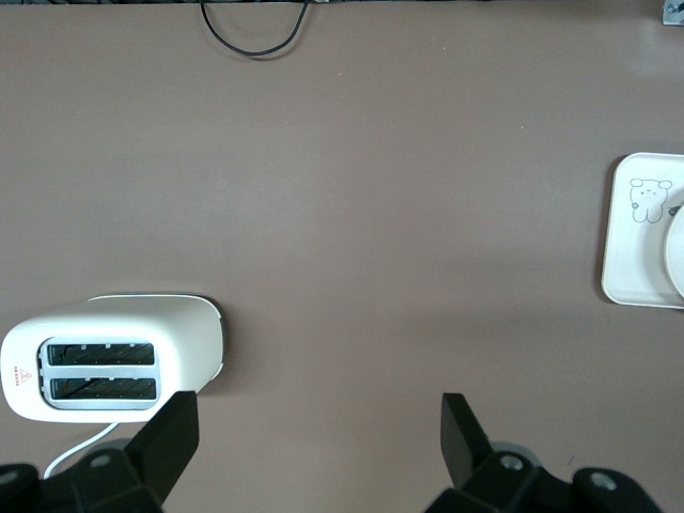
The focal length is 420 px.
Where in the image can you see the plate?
(674,257)

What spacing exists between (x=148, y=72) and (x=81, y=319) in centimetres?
37.2

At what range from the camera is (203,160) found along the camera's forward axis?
0.620m

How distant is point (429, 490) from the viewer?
2.125ft

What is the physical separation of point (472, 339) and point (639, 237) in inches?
11.22

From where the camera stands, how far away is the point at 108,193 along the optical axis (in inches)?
24.74

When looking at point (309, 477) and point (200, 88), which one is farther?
point (309, 477)

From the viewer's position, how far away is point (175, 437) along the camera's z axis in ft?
0.431

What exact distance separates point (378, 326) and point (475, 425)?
508 mm

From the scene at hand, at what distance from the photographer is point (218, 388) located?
0.646 meters

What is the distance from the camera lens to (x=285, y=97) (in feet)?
1.999

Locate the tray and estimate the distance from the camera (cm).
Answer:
(638, 241), 60.4 cm

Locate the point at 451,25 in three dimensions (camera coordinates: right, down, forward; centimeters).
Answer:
(15.4, -34.1, 59.4)

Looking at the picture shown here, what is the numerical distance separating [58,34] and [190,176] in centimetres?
28.7

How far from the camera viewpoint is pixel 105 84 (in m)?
0.616

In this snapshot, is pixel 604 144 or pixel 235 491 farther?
pixel 235 491

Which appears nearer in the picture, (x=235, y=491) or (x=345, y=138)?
(x=345, y=138)

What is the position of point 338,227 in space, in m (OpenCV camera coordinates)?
(-0.011, -0.051, 0.621)

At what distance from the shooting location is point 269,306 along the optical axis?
634 millimetres
